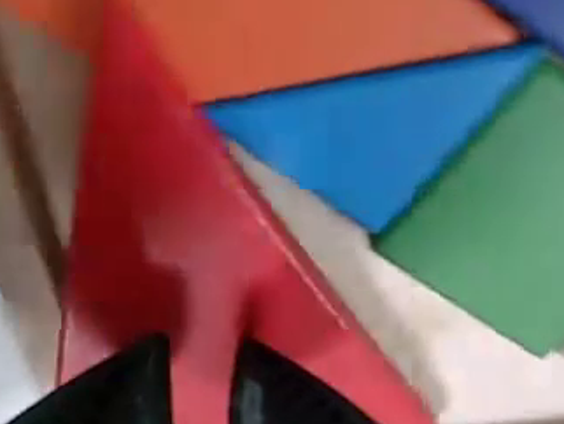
Operator: Along the viewing direction, how far away is the spot at column 549, row 409? Use centimetres. Return JSON.
Robot: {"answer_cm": 15.9}
Operator: From the camera, how far is the spot at column 535, row 197? Use centimetres. Return JSON.
Robot: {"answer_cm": 13.4}
Operator: Estimate the camera's range to the spot at column 503, row 70. Use centimetres. Return JSON.
Robot: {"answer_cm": 12.5}
Operator: Say which is nearer to the lens: the spot at column 48, row 386 or the spot at column 144, row 93. Return JSON.
Robot: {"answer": "spot at column 144, row 93"}
Operator: Let me know the depth of the spot at column 21, row 265. Use centimetres. Return JSON.
Robot: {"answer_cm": 13.3}
Operator: For this image, is the spot at column 155, row 368 less than 5.2 centimeters away from the camera? Return JSON.
Robot: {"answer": false}
